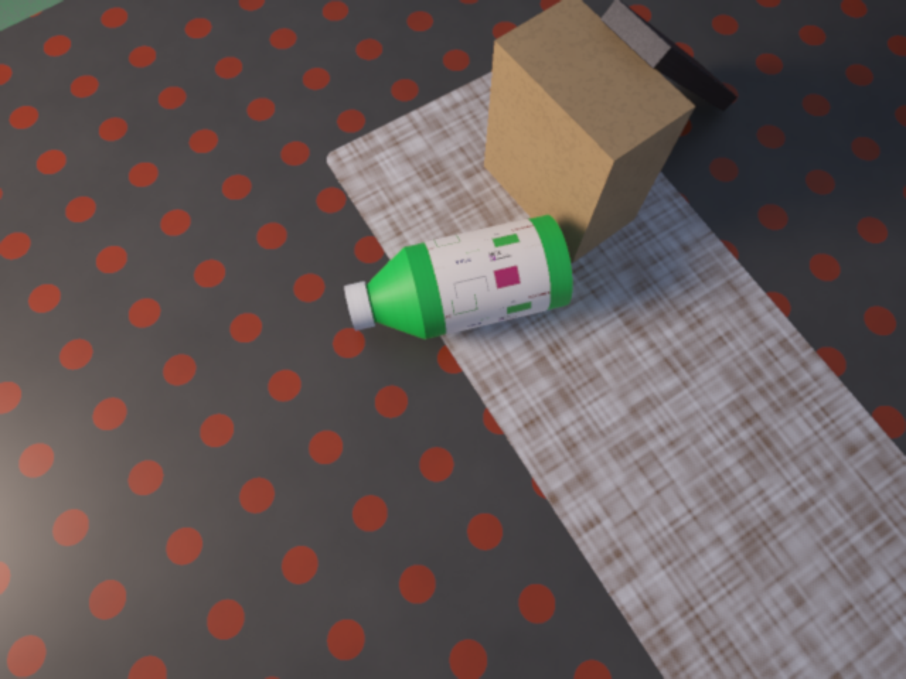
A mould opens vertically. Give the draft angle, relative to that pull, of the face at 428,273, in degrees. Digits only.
85
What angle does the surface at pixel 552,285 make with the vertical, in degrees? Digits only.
37
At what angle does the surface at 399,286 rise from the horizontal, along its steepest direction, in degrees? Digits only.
34
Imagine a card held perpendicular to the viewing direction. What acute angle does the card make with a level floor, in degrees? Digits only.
20
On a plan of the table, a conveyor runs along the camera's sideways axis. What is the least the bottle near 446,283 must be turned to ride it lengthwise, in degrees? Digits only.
14
